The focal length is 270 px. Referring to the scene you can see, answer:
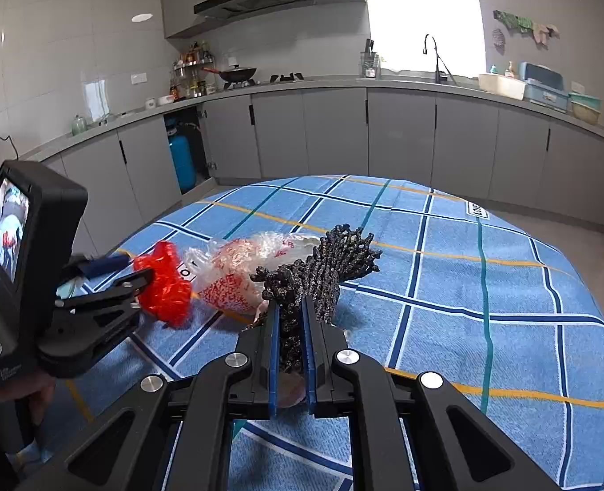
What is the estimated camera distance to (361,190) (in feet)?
1.40

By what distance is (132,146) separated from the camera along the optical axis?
135.9 cm

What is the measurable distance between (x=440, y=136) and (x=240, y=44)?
75.99 inches

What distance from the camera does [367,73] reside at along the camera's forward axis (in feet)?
5.93

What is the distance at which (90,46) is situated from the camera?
1163 mm

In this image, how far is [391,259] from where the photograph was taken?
289 millimetres

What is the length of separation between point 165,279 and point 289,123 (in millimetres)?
1760

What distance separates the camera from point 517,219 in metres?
1.44

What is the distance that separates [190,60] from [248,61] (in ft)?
1.90

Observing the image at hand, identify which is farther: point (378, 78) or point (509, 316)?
point (378, 78)

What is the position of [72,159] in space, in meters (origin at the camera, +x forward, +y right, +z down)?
(0.994, -1.179, -0.438)

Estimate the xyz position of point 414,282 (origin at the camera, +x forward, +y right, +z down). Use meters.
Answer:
(0.255, 0.112, 0.037)

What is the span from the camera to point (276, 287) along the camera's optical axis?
14.1 centimetres

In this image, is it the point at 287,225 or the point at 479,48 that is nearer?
the point at 287,225

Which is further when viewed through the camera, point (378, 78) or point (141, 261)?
point (378, 78)

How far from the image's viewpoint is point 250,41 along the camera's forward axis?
195.6cm

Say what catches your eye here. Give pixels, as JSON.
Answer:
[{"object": "black mesh", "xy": [316, 265]}]

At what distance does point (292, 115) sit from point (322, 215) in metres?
1.58
